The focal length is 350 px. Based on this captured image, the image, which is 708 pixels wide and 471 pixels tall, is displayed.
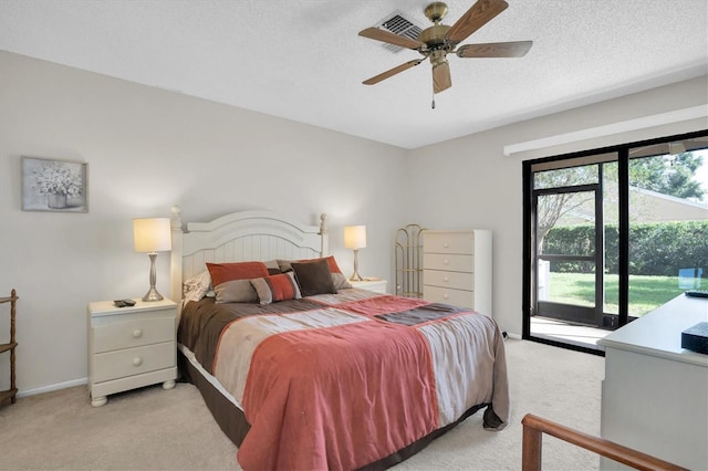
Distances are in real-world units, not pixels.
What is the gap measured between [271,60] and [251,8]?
0.59m

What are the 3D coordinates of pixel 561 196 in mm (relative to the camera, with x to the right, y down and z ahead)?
(2336, -442, 3924)

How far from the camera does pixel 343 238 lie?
456cm

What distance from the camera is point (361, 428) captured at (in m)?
1.64

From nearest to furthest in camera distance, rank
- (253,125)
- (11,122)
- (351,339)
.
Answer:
(351,339)
(11,122)
(253,125)

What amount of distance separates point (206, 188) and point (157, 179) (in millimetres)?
433

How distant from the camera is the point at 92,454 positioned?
74.4 inches

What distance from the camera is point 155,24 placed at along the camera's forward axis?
2219mm

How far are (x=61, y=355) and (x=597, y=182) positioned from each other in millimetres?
5172

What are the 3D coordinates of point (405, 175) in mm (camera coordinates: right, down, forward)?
(790, -926, 5352)

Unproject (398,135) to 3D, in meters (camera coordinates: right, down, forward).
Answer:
(0.60, -1.33, 4.64)

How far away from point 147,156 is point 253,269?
1393 millimetres

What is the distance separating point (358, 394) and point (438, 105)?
2.95 metres

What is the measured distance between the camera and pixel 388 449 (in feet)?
5.63

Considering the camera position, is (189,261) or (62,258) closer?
(62,258)

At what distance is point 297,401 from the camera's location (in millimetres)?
1482

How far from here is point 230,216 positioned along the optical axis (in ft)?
11.5

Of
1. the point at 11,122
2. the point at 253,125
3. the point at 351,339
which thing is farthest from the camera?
the point at 253,125

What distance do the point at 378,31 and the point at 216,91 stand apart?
2027 mm

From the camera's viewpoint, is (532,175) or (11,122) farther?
(532,175)

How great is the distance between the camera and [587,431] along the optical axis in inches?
85.2

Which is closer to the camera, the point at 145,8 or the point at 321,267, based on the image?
the point at 145,8

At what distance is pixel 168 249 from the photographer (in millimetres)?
2879
